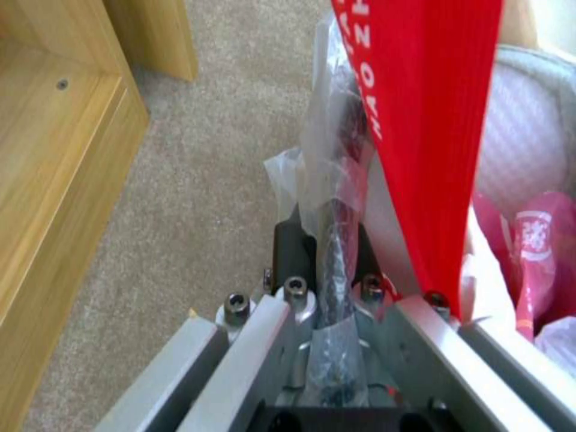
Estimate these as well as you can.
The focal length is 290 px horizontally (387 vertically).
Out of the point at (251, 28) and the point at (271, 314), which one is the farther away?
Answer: point at (251, 28)
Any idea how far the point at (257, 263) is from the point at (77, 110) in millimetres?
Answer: 277
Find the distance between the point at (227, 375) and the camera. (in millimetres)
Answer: 68
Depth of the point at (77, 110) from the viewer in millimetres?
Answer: 371
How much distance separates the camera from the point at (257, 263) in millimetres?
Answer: 415
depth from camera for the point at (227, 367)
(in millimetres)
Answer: 70
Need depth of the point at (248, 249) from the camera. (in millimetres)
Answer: 421
